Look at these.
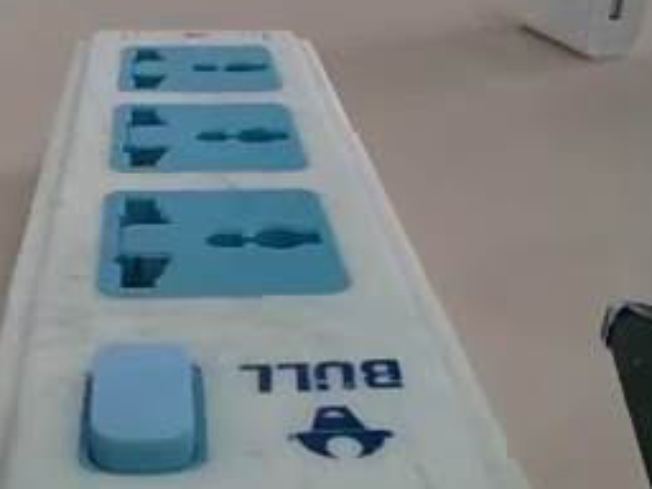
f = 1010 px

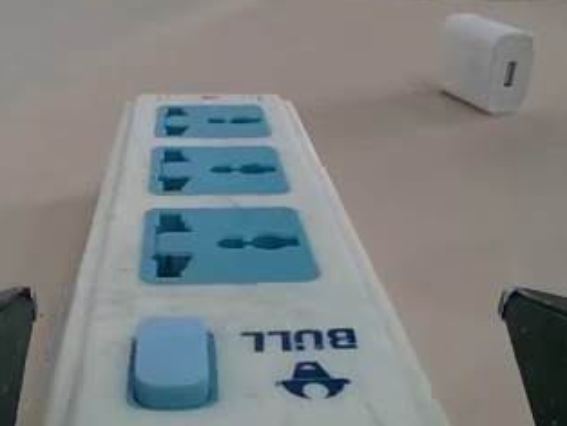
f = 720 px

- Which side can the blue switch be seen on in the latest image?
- left
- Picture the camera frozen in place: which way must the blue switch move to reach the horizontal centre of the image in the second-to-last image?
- right
